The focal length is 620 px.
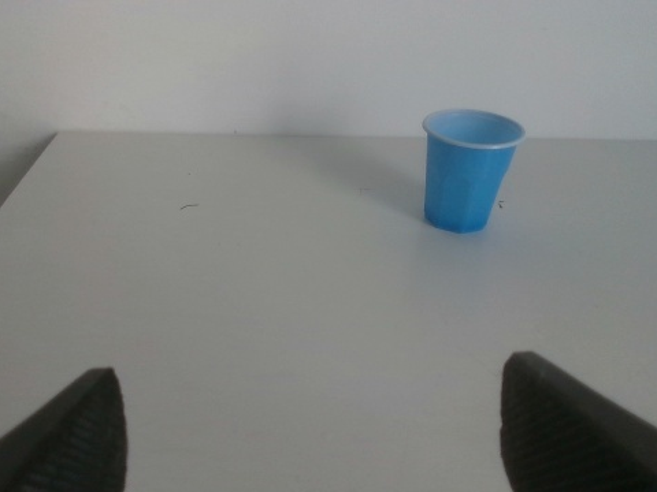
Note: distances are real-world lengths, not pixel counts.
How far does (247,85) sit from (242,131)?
0.049m

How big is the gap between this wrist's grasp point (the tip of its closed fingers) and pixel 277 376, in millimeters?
223

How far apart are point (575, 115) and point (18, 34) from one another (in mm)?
545

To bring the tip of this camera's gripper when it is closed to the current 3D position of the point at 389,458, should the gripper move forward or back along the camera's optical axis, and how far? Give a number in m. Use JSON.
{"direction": "forward", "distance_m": 0.174}

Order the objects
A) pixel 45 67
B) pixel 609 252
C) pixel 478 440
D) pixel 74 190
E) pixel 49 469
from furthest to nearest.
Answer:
pixel 45 67, pixel 74 190, pixel 609 252, pixel 478 440, pixel 49 469

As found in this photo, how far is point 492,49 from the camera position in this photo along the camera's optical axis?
60.1 centimetres

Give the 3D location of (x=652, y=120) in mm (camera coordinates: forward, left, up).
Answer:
(651, -331, 128)

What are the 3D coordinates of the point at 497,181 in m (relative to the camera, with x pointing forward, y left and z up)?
(0.454, -0.122, 0.047)

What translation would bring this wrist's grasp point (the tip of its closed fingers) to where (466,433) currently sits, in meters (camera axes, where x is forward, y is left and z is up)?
(0.190, -0.068, -0.064)

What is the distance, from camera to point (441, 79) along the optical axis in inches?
24.14

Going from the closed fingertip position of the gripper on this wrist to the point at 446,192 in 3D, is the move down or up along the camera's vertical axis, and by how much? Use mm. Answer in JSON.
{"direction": "up", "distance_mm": 69}

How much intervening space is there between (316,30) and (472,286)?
0.976 feet

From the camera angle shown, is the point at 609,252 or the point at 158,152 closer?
the point at 609,252

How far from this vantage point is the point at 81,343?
13.82 inches

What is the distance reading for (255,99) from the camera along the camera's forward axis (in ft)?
2.001

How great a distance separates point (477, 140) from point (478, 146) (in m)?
0.056

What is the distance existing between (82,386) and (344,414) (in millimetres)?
227

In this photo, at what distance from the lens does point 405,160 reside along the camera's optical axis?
599mm

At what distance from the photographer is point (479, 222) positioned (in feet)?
1.573

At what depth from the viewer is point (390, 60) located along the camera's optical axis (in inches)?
23.55

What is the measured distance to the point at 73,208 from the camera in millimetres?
487

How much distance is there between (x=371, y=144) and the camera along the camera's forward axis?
24.78 inches

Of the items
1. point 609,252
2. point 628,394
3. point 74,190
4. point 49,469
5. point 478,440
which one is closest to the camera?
point 49,469

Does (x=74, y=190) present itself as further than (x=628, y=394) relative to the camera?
Yes

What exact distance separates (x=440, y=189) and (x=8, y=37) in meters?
0.417

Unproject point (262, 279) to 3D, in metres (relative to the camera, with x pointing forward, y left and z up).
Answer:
(0.415, 0.045, -0.023)
